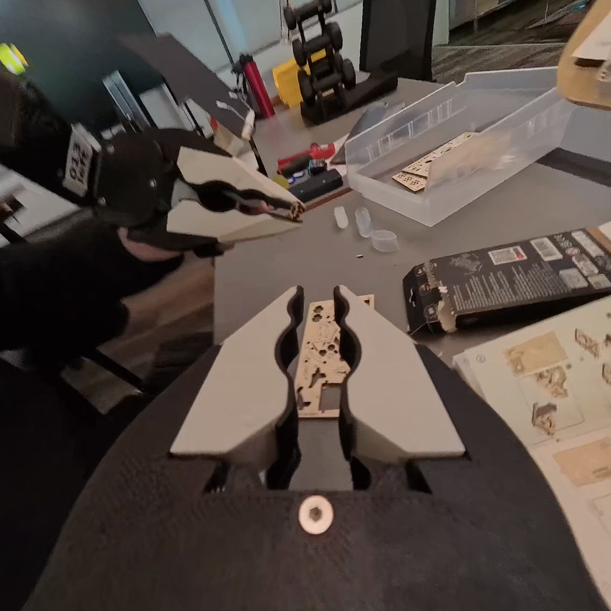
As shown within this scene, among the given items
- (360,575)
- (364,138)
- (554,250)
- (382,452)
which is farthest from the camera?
(364,138)

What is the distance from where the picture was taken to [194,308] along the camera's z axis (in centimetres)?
176.3

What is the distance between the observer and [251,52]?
404.8 centimetres

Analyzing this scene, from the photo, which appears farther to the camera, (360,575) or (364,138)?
(364,138)

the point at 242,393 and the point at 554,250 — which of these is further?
the point at 554,250

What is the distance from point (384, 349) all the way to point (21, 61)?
13.262ft

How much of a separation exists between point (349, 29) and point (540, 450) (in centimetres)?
542.1

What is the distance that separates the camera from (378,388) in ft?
0.253

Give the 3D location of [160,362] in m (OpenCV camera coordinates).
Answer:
(-0.360, 0.146, 0.733)

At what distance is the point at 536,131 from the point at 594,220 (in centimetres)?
17.0

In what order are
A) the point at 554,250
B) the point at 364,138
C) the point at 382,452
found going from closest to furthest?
the point at 382,452, the point at 554,250, the point at 364,138

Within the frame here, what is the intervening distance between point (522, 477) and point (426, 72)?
63.15 inches

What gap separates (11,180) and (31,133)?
5.220 metres

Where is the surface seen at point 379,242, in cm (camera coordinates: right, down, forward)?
(11.2, -9.4, 43.1)

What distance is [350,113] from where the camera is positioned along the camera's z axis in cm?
97.3

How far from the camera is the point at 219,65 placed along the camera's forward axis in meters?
4.045

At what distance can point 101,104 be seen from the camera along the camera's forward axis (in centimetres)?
290.8

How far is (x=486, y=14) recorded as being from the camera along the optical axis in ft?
12.998

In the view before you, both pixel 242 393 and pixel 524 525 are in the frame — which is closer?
pixel 524 525

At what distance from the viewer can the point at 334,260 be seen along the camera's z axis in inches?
18.24

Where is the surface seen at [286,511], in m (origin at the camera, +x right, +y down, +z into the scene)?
(-0.003, 0.036, 0.049)

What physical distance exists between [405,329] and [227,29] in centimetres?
510.4

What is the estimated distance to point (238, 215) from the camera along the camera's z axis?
22.2 cm
